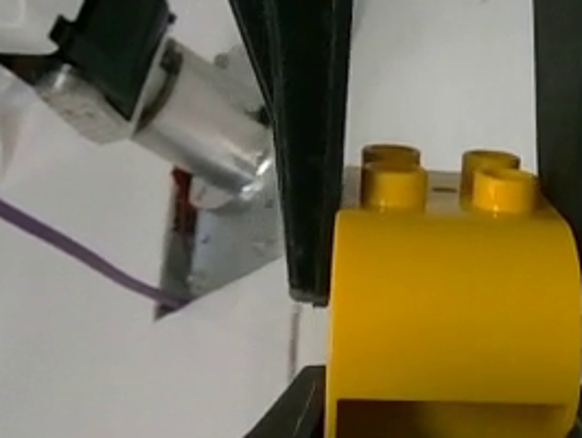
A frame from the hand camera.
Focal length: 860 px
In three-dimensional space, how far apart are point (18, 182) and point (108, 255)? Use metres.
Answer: Somewhere around 0.245 metres.
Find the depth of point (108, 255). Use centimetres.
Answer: It's 66.7 centimetres away.
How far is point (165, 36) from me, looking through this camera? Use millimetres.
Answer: Approximately 506 millimetres.
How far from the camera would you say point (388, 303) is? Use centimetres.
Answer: I'd say 10.1 centimetres.
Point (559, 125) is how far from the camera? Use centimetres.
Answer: Roughly 12.2 centimetres from the viewpoint.
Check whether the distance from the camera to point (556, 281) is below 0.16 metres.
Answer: yes
